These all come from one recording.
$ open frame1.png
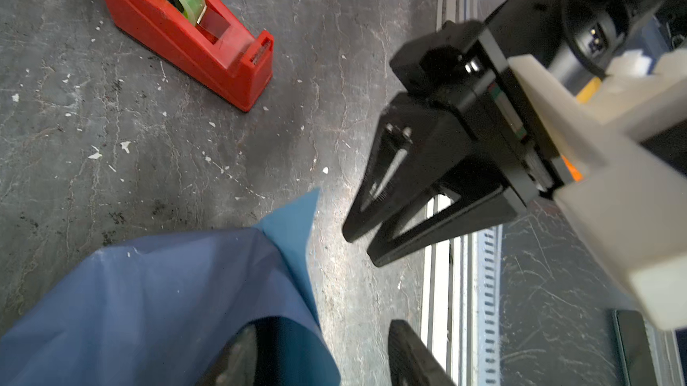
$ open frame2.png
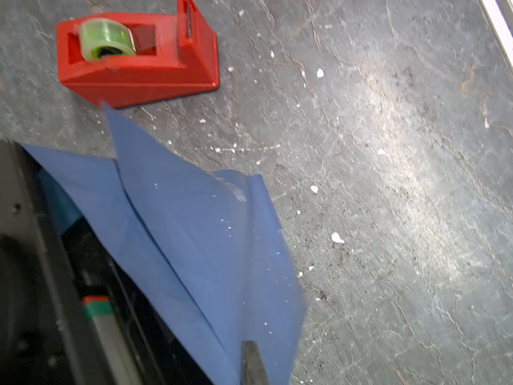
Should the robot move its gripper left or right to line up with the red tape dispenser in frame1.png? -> Left
